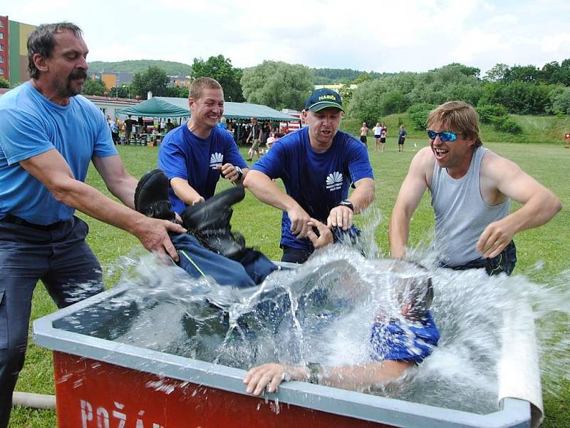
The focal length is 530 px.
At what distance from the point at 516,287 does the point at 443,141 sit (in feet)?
3.09

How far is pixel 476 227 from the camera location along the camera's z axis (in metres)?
3.37

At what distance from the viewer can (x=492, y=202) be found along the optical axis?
131 inches

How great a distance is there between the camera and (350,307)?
288 cm

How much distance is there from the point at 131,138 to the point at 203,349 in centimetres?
3009

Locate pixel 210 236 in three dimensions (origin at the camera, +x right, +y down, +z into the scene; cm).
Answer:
(-42, 13, 299)

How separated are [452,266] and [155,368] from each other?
85.3 inches

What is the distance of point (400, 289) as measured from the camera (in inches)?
91.5

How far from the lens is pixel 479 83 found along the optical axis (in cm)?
7625

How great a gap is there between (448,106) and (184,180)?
198cm

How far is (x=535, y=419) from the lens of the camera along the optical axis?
193 centimetres

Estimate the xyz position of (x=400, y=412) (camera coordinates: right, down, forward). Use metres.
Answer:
(0.36, 0.62, 1.65)

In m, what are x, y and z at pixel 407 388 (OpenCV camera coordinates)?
(0.52, 0.74, 2.25)

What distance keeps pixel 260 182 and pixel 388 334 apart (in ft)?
5.60

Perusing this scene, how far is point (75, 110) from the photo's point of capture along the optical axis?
3104 mm

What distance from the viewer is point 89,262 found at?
127 inches

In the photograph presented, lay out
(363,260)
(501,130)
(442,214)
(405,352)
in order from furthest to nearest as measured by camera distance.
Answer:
(501,130) → (442,214) → (363,260) → (405,352)

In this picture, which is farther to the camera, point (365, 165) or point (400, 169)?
point (400, 169)

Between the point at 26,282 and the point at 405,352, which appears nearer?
the point at 405,352

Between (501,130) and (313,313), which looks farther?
(501,130)

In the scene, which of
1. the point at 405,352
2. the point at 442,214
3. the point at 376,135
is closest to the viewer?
the point at 405,352

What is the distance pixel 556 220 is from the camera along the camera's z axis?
31.5 feet

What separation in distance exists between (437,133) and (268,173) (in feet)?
3.98
